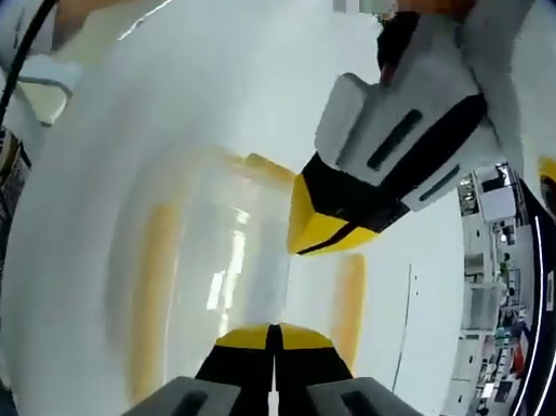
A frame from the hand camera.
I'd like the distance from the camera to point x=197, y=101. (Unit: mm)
Looks like 212 millimetres.
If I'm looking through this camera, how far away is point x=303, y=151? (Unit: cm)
Estimated at 27.7 centimetres.
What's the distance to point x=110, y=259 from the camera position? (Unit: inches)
5.4 inches.
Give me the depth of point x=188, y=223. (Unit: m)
Approximately 0.181 metres.
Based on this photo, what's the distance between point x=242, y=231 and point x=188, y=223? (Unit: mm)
~51 millimetres
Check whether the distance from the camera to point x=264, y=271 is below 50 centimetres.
yes
